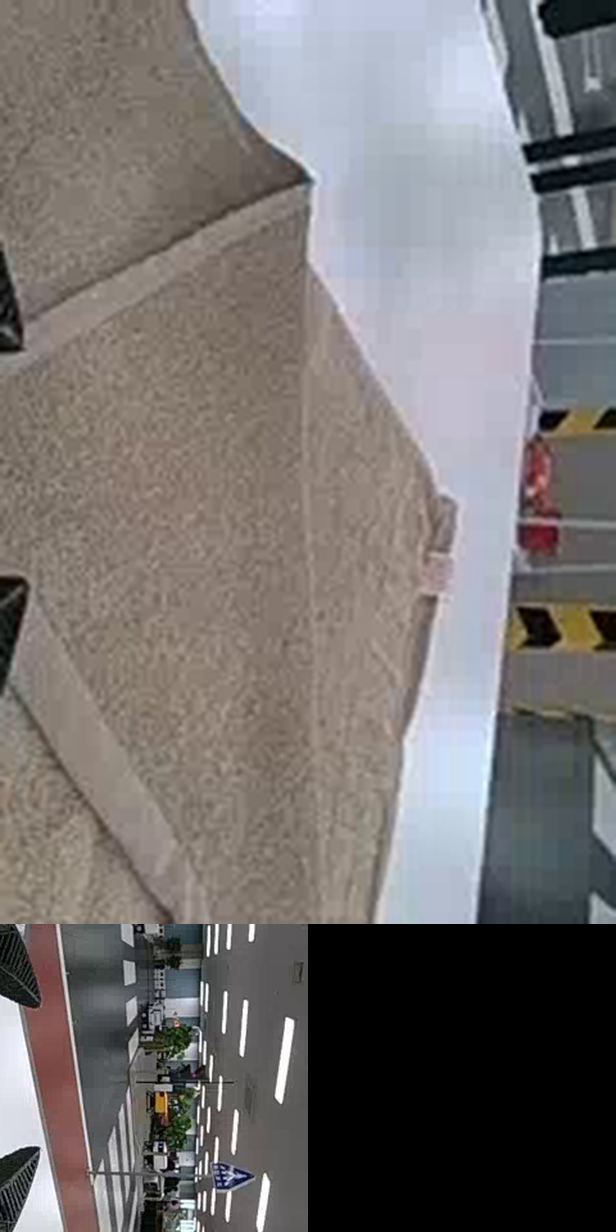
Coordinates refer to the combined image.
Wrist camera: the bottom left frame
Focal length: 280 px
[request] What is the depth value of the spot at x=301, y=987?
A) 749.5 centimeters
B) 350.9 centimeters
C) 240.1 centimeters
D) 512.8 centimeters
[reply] B
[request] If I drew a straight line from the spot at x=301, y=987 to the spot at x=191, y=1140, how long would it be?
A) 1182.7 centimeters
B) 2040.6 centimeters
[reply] A
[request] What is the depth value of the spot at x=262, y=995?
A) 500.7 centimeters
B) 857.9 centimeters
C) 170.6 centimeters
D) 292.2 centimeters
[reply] A
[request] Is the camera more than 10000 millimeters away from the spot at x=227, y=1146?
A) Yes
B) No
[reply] B
